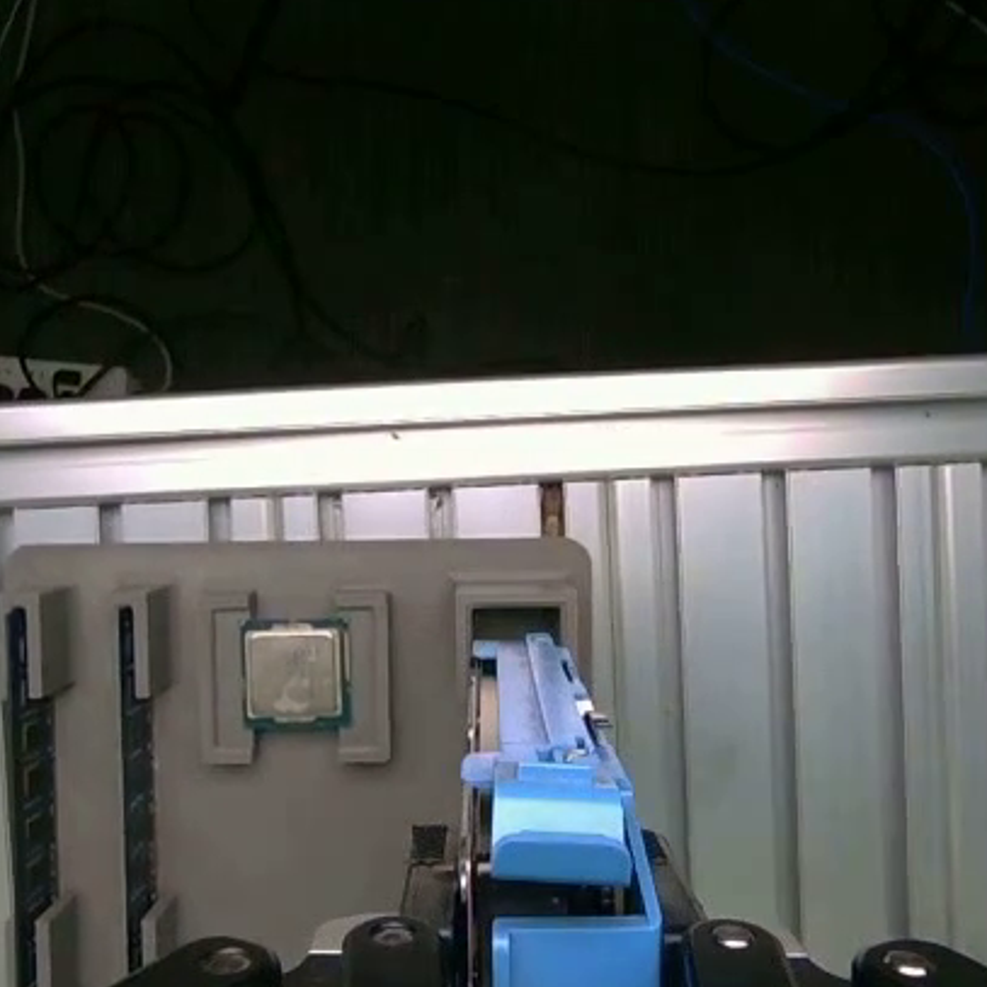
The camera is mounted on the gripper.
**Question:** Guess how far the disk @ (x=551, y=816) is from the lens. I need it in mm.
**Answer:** 133 millimetres

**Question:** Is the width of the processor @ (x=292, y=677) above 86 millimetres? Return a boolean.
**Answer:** false

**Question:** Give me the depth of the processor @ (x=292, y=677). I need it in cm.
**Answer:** 32.6 centimetres

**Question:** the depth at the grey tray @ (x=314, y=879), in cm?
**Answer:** 34.1 centimetres

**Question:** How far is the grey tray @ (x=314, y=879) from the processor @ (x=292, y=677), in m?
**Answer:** 0.077 metres

